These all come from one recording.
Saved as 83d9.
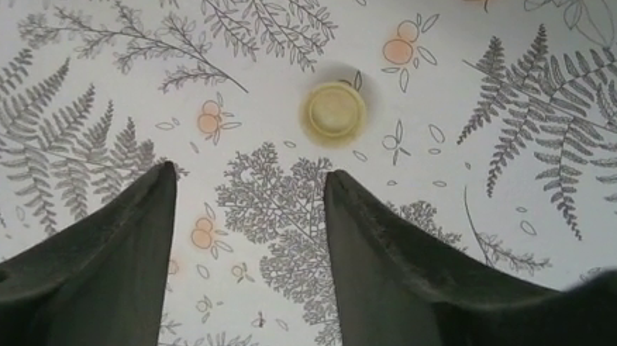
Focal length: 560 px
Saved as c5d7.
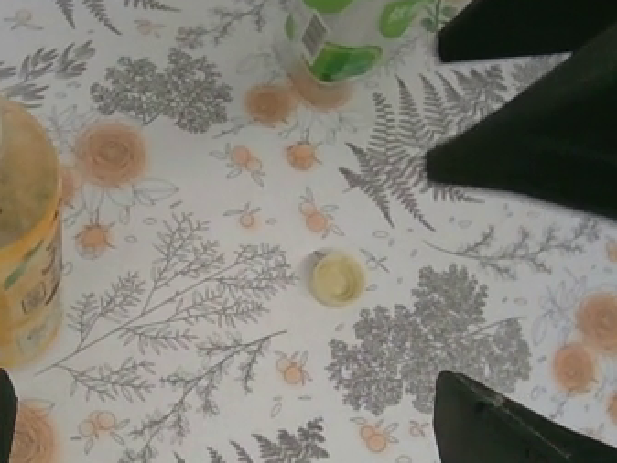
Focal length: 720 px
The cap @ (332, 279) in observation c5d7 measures 3.4 centimeters across.
